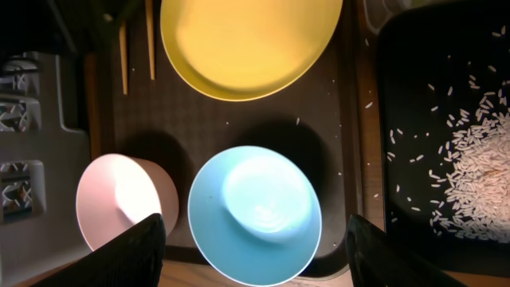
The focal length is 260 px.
Q: quick one: does the dark brown serving tray near <167, 126> move right or left to get to the light blue bowl near <253, 208>?
A: Right.
Q: Work out the camera-relative left/right, up/down and forward/back move that takes the yellow plate near <245, 45> to the spot where the light blue bowl near <253, 208> is. Use centimetres.
A: Right 0.9 cm / down 16.7 cm / forward 0.1 cm.
Q: On the screen, to get to the dark brown serving tray near <167, 126>, which vertical direction does the yellow plate near <245, 45> need to take?
A: Down.
Q: Would the fingertips undershoot the dark brown serving tray near <167, 126> if the gripper advanced 10 cm?
A: Yes.
